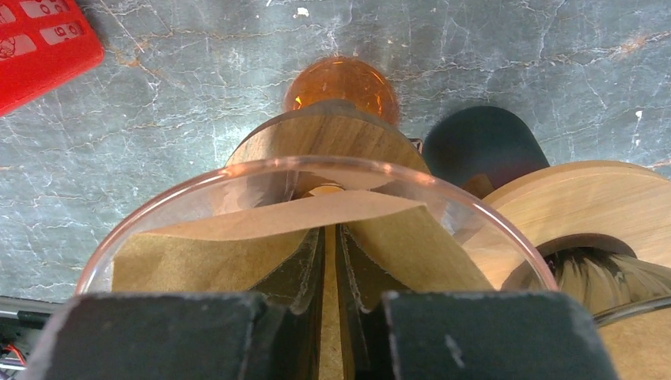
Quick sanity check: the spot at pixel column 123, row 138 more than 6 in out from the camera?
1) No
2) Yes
2
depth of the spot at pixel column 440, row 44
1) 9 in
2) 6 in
1
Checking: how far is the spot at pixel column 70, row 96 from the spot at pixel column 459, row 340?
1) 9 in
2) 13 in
2
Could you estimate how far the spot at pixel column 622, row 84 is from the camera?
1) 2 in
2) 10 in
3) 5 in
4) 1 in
2
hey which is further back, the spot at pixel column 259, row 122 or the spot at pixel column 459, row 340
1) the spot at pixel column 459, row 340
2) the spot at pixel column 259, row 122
2
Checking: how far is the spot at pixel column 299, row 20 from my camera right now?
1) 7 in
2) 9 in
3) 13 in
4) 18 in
2
